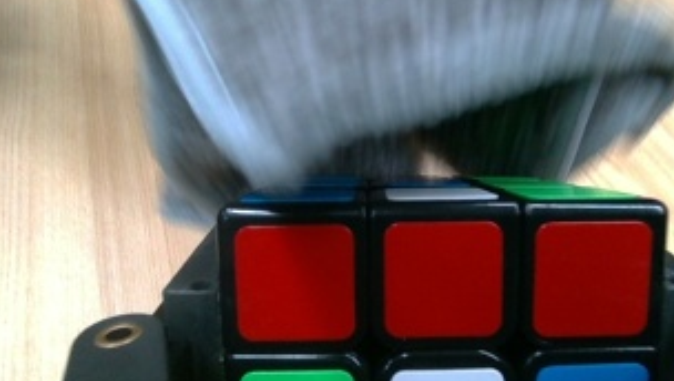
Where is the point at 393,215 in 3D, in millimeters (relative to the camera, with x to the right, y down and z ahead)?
(8, 3, 65)

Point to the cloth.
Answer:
(402, 56)

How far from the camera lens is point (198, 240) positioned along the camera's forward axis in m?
0.215

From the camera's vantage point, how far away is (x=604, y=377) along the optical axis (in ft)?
0.209

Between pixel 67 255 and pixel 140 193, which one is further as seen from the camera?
pixel 140 193

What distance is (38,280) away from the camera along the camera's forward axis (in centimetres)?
20.0

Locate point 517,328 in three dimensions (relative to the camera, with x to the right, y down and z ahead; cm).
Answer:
(2.5, 2.0, 6.6)

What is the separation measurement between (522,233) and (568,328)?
1.5 cm

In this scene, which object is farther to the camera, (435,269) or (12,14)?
(12,14)

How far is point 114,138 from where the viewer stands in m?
0.249

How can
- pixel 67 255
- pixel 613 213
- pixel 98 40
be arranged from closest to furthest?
1. pixel 613 213
2. pixel 67 255
3. pixel 98 40

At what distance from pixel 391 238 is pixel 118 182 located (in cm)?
19.9

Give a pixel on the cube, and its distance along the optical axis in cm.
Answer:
(442,309), 6.5 cm

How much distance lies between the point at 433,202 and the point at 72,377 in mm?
52

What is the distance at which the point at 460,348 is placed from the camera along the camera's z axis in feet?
0.215

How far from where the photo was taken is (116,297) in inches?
7.75

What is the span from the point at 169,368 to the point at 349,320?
0.080 ft

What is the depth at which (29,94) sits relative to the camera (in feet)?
0.861

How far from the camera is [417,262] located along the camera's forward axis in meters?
0.065
